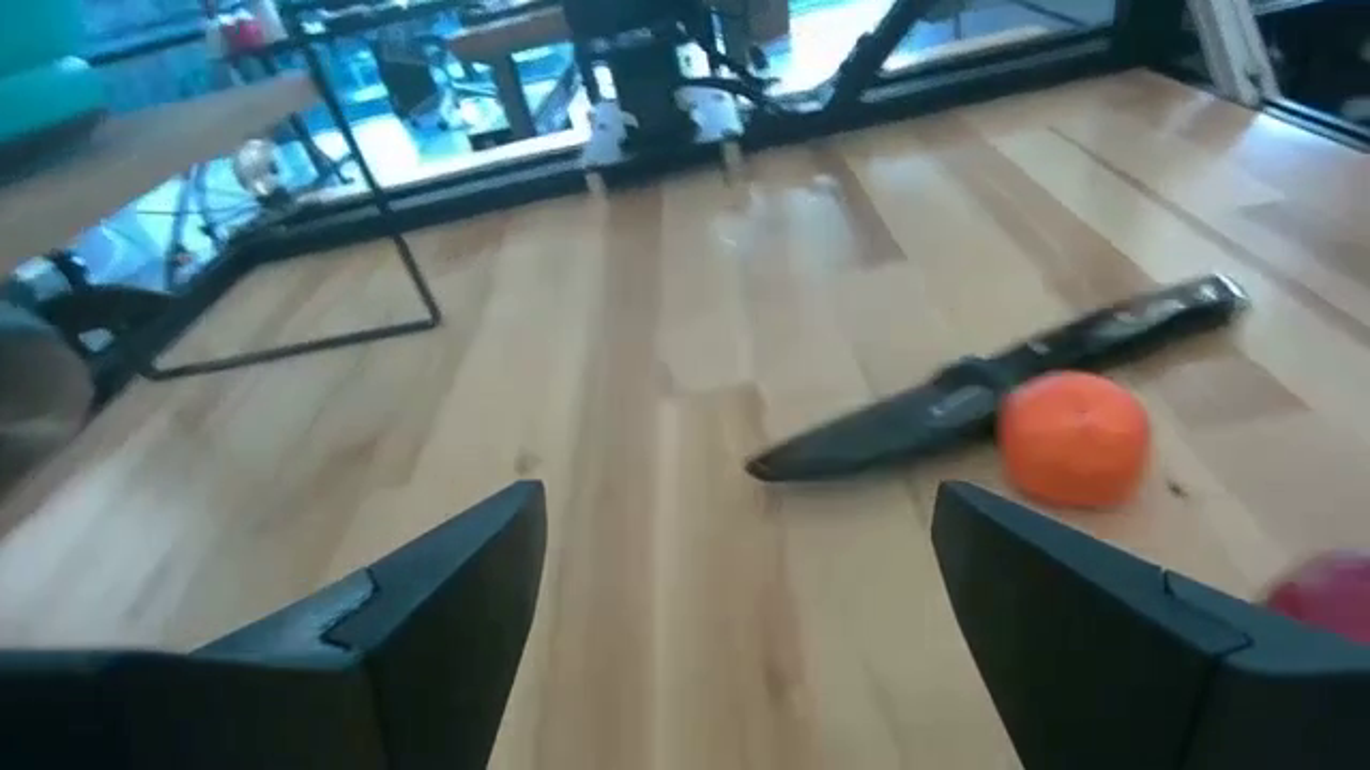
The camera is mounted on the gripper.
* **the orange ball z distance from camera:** 20.1cm
